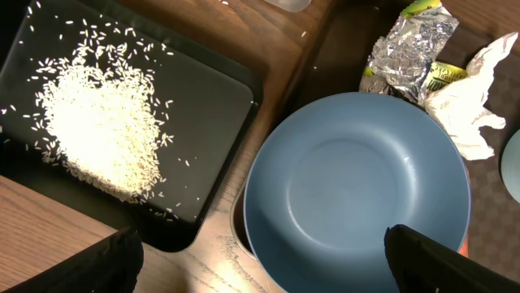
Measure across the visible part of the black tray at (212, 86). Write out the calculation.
Actual size ≈ 19.8 cm
Edges: (63, 203), (148, 20)
Size in the image = √((148 - 63)² + (203 - 20)²) = 202 px
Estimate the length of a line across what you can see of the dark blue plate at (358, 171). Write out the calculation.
Actual size ≈ 19.7 cm
Edges: (245, 192), (469, 192)
Size in the image = 469 - 245 = 224 px
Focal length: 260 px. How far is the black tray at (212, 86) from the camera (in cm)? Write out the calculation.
Depth = focal length × actual size / size in the image = 260 × 19.8 / 202 = 25.5 cm
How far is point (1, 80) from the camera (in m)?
0.270
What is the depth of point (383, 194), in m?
0.279
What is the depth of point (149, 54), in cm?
26.8
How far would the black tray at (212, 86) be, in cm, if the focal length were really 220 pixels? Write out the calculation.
Depth = focal length × actual size / size in the image = 220 × 19.8 / 202 = 21.6 cm
